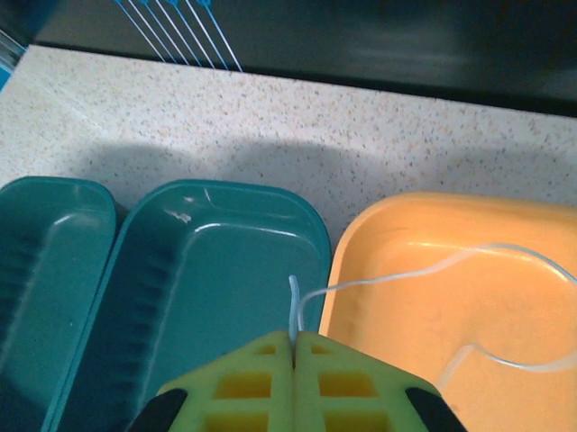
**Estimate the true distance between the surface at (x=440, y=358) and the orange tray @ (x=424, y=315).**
0.029 m

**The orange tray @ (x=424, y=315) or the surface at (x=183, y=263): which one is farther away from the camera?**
The surface at (x=183, y=263)

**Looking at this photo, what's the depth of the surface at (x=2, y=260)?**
0.336 m

